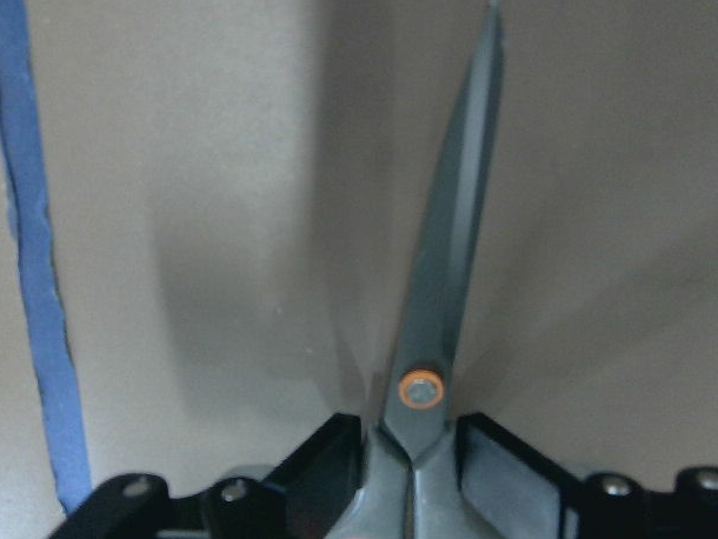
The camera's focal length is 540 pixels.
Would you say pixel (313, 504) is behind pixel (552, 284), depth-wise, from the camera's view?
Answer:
No
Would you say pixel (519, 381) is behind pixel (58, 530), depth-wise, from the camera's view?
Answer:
Yes
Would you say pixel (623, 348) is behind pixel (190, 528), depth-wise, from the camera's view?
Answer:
Yes
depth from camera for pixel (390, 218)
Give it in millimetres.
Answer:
Around 128 millimetres
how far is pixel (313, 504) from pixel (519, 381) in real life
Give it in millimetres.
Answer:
Around 70 millimetres
